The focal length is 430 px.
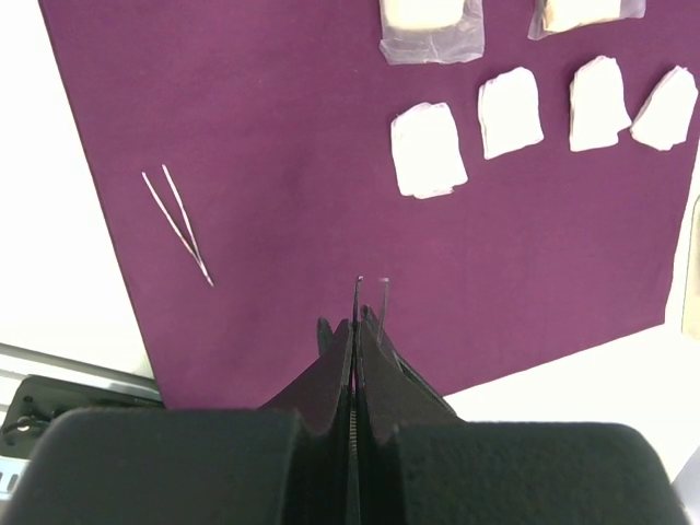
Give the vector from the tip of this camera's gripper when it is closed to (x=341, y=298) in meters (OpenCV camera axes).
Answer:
(-0.013, 0.010, 0.248)

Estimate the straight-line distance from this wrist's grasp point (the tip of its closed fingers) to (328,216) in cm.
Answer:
22.8

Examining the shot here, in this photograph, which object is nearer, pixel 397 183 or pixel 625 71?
pixel 397 183

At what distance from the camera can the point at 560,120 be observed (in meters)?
0.412

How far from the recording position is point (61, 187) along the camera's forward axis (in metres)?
0.295

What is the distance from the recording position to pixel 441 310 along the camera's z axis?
439mm

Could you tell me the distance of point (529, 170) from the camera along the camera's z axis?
41.9 centimetres

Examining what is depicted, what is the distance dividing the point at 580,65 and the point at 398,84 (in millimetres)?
187

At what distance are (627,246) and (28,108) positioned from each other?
58.4 centimetres

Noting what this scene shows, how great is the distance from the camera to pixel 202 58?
0.978 ft

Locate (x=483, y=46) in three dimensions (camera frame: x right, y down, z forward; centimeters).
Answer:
(10.3, -17.9, 34.5)

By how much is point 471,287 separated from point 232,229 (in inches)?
9.70

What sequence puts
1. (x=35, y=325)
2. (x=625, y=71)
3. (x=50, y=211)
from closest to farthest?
(x=50, y=211)
(x=35, y=325)
(x=625, y=71)

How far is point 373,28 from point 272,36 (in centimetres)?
7.9

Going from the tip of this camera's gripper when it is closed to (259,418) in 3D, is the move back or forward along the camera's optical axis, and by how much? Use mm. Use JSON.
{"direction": "back", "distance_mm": 116}

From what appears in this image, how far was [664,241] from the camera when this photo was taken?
516mm

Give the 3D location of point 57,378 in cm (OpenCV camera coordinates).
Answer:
(-24.1, 9.1, 33.8)

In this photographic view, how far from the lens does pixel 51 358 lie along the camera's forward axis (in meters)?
0.330

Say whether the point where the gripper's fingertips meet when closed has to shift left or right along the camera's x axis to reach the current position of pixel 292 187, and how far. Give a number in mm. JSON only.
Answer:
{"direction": "left", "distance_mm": 52}

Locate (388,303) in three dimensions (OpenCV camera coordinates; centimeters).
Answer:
(3.0, 3.7, 41.6)

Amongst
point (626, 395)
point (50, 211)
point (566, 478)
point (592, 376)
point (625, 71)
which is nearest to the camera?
point (566, 478)

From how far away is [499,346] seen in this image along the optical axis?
19.03 inches

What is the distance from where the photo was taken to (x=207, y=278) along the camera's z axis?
1.146ft

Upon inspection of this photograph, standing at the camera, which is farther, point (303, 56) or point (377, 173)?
point (377, 173)

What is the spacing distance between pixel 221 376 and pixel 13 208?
0.202 meters

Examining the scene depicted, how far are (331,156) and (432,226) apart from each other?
0.389ft

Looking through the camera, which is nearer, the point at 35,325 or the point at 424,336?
the point at 35,325
